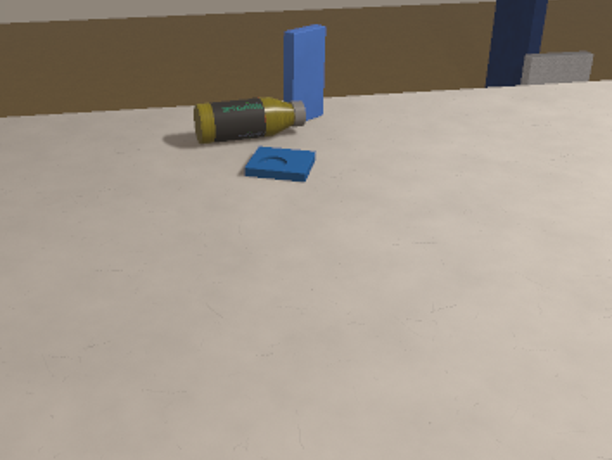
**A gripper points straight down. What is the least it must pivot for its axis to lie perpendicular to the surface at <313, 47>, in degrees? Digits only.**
90

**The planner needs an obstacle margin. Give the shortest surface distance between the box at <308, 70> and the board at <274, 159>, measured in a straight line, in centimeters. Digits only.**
10

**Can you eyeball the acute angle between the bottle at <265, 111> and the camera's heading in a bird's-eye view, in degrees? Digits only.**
70

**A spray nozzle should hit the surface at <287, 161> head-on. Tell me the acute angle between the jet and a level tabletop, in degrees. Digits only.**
85

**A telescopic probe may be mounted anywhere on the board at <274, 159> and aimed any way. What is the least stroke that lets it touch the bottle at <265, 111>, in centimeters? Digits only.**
3

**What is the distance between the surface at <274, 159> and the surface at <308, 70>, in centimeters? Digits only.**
15

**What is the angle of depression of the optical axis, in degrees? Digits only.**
29

